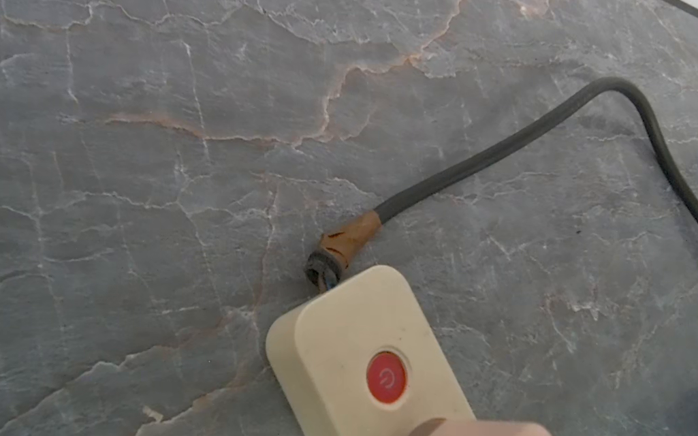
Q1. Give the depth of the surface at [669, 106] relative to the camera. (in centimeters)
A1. The camera is 31.3 cm from the surface at [669, 106].

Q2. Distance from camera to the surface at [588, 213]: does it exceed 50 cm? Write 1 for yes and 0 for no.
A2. 0

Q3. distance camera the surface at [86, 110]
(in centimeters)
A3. Roughly 15.6 cm.

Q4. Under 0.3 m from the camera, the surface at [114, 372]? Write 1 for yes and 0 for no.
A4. 1

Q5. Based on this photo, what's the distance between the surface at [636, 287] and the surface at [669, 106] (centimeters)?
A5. I get 13.9 cm.

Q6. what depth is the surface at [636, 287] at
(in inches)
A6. 9.8 in from the camera.

